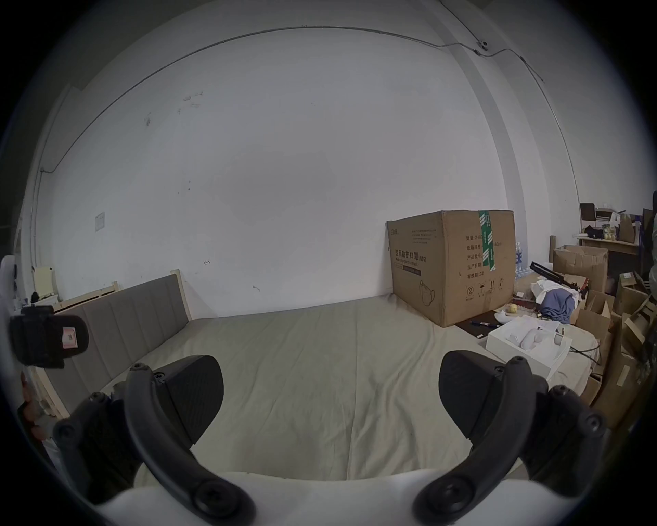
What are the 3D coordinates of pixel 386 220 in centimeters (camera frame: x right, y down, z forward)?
(39.2, -28.9, 126.2)

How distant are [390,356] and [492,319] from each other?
20.83 inches

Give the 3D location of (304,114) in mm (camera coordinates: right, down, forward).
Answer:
(-167, -1059, 1118)

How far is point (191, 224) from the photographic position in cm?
114.2

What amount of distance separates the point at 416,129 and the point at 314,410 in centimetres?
176.2

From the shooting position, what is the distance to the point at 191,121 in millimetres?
1027

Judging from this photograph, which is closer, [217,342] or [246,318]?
[217,342]

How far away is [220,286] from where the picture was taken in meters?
1.21

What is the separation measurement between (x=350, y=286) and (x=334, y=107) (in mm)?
1304

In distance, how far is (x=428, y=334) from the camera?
2.263ft

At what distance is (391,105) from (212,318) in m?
2.07

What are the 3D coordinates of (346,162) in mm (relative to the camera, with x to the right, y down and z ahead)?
(119, -676, 1188)

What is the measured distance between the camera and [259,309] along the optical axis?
1.25 m

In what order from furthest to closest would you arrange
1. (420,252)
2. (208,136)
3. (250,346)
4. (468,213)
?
(208,136)
(420,252)
(250,346)
(468,213)

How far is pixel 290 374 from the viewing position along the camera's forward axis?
57.6 cm

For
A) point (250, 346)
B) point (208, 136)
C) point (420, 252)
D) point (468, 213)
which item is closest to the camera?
point (468, 213)

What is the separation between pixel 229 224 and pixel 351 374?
1.14 meters

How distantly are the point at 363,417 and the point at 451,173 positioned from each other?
165.2 centimetres

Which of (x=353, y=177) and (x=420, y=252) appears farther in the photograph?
(x=353, y=177)

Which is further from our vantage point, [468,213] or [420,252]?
[420,252]

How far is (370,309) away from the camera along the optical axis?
1069 mm

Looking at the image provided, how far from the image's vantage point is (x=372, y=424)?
34.0 centimetres

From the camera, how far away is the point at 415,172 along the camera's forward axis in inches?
48.28
